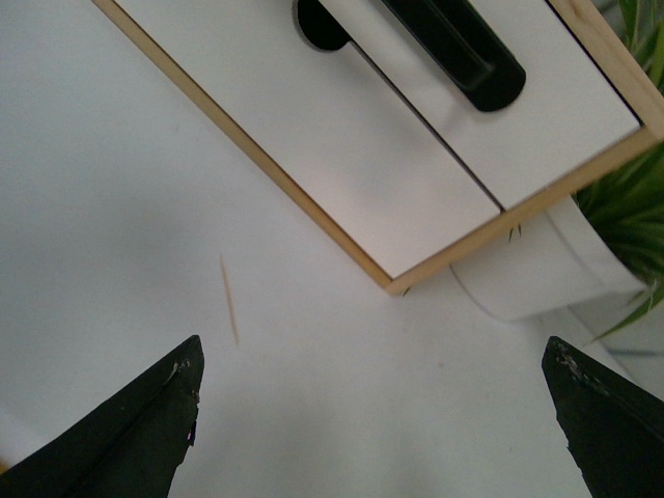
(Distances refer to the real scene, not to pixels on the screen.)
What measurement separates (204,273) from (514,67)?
0.200 meters

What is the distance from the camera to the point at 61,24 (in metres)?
0.274

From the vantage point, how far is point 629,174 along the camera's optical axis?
0.329 metres

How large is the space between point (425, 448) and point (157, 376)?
246 mm

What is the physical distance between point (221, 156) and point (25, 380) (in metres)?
0.187

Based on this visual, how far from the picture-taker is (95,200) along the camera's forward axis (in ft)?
0.744

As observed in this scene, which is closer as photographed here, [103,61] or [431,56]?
[431,56]

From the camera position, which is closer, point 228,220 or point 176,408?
point 176,408

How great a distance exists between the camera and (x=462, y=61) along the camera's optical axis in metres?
0.199

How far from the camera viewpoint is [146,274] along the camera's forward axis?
222 mm

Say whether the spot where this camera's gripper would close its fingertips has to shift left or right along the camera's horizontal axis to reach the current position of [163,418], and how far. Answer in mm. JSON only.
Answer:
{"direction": "left", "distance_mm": 41}

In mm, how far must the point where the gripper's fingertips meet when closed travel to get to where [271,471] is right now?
144

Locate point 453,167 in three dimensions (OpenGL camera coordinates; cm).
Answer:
(7.5, 5.3, -25.4)

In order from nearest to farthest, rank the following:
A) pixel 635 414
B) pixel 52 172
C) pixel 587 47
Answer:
pixel 635 414 < pixel 587 47 < pixel 52 172

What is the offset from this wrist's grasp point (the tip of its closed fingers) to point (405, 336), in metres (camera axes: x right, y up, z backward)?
(0.049, -0.042, -0.224)

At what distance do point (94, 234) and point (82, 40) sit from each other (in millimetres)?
154

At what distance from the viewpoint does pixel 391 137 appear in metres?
0.258

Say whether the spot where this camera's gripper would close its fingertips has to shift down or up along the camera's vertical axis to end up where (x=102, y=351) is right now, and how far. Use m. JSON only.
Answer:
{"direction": "down", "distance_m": 0.022}

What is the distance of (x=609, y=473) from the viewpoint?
8.0 cm

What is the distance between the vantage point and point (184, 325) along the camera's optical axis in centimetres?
22.0

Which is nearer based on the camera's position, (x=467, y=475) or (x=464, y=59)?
(x=464, y=59)

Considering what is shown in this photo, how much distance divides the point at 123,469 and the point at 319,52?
9.36 inches

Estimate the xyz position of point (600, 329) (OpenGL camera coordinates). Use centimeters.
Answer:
(36.6, -10.3, -56.0)

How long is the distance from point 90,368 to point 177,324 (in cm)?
4.6

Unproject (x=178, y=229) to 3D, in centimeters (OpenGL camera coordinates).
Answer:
(-9.3, 1.5, -24.9)

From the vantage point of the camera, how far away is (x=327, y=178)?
0.296 metres

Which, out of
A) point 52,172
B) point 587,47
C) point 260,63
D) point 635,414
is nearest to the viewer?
point 635,414
